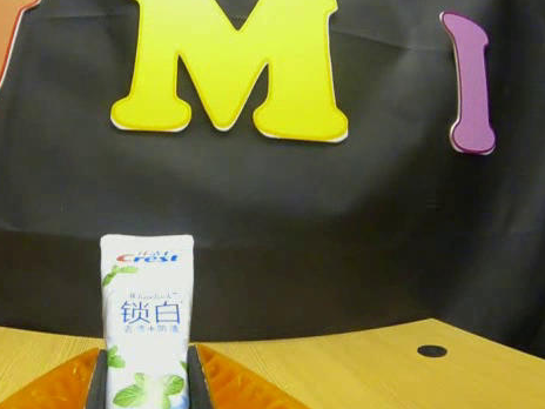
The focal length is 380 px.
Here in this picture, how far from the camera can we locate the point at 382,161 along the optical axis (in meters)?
0.562

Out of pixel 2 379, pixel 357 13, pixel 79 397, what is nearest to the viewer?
pixel 79 397

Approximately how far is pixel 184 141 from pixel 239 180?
0.090 metres

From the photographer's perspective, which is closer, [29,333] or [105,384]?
[105,384]

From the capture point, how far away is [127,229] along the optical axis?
439 millimetres

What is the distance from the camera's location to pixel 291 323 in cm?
52.0

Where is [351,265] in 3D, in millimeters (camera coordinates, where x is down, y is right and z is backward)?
(101, 123, -554)

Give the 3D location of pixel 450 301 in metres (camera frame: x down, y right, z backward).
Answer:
(0.197, 0.346, -0.627)

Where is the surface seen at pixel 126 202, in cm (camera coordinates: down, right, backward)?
(-0.2, -18.0, -44.0)

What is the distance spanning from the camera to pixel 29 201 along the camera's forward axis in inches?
15.53

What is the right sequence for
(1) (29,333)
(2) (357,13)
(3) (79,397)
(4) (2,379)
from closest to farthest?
(3) (79,397) → (4) (2,379) → (1) (29,333) → (2) (357,13)

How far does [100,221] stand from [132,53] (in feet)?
0.870

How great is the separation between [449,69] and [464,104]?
0.072 m

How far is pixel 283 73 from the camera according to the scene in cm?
51.0

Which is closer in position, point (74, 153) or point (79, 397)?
point (79, 397)

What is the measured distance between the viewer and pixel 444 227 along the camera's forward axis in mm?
607

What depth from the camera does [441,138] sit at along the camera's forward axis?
1.947ft

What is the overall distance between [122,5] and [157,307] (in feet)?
1.713

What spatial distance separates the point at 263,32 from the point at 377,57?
0.195 metres

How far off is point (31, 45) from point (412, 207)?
0.642m

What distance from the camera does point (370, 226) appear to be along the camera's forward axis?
1.842 ft

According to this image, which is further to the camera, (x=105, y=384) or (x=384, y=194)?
(x=384, y=194)

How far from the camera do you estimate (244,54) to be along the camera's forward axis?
0.495 metres
